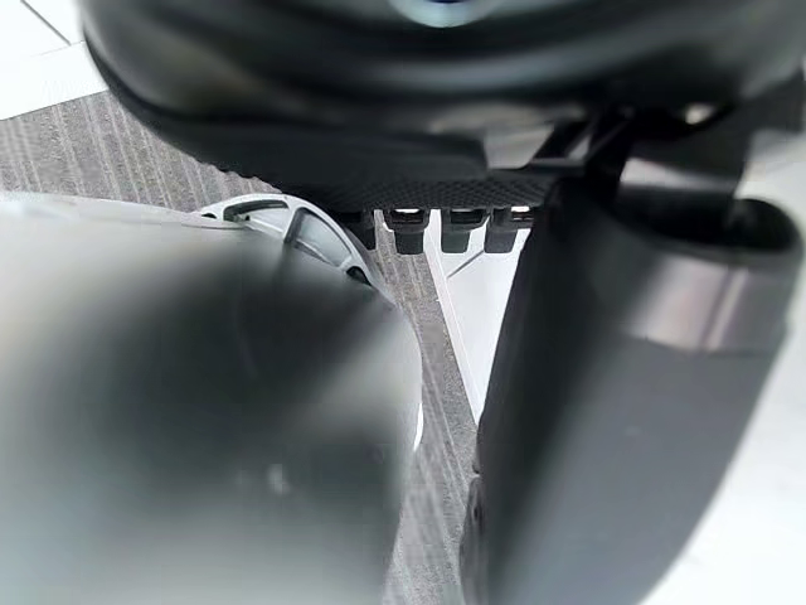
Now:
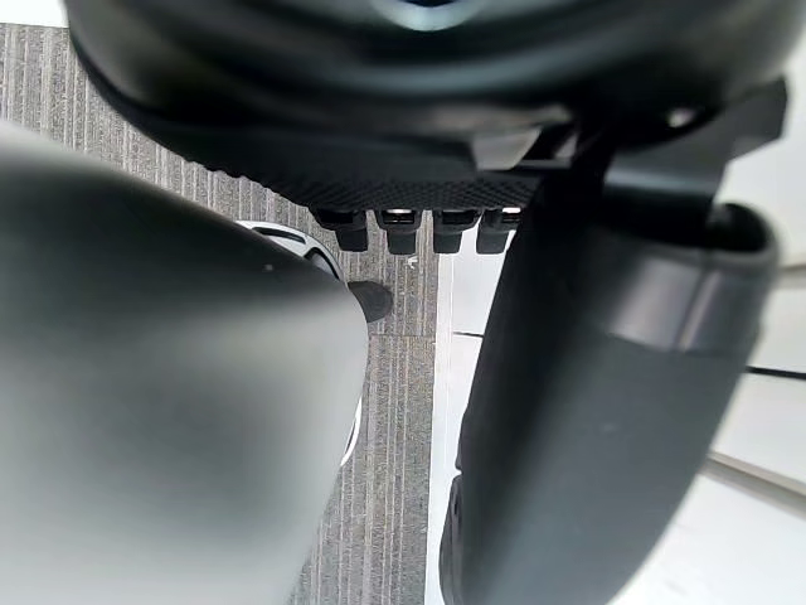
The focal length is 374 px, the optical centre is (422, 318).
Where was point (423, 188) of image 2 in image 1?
on the gripper
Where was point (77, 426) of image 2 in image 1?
out of view
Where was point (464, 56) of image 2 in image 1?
on the gripper
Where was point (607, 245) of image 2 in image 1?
on the gripper
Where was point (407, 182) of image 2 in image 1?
on the gripper
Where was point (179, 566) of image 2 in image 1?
out of view
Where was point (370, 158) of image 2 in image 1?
on the gripper
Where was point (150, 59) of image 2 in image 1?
on the gripper
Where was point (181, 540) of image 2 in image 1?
out of view
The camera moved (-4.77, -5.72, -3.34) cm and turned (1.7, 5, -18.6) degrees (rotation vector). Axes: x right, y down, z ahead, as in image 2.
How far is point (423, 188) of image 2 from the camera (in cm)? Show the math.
Same point in image 1: it moves with the camera, so can't triangulate
Depth ≈ 6.9 cm
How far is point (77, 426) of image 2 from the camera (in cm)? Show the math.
Same point in image 1: out of view, so can't triangulate
Depth ≈ 5.6 cm
